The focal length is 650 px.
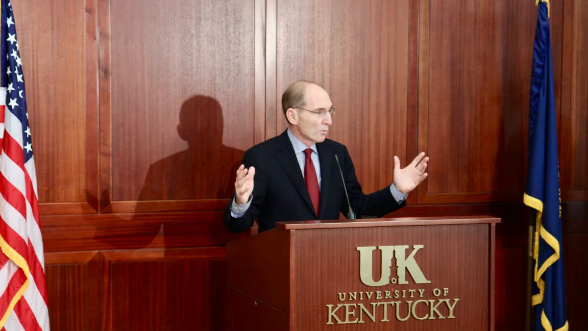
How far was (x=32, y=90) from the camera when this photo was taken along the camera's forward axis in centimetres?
385

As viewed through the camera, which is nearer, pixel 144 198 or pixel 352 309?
pixel 352 309

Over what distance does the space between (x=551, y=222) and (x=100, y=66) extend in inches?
122

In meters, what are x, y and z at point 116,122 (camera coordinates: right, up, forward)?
(-1.10, 0.27, 4.03)

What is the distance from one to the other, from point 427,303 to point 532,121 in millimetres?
2269

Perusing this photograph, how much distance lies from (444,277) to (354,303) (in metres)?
0.40

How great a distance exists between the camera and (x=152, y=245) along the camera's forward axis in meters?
4.12

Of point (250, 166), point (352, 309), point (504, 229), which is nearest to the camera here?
point (352, 309)

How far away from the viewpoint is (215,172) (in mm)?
4234

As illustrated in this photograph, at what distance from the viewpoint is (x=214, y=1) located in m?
4.17

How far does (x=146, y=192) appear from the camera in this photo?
4102 mm

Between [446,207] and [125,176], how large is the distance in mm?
2269

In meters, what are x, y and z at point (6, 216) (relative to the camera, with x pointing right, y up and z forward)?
(-1.45, -0.26, 3.27)

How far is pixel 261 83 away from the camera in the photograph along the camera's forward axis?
14.1ft

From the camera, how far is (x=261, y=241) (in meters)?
2.85

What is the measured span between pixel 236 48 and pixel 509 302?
274 cm

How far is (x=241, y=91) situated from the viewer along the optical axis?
4262 millimetres

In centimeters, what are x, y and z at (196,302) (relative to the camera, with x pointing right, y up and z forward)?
(-63, -89, 422)

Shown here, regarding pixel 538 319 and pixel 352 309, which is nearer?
pixel 352 309

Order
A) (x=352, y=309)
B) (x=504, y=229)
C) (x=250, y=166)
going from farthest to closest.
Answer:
(x=504, y=229) → (x=250, y=166) → (x=352, y=309)

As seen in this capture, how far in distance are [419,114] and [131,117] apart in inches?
78.6

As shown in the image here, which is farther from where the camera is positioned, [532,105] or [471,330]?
[532,105]

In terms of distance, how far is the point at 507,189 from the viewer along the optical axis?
484 cm
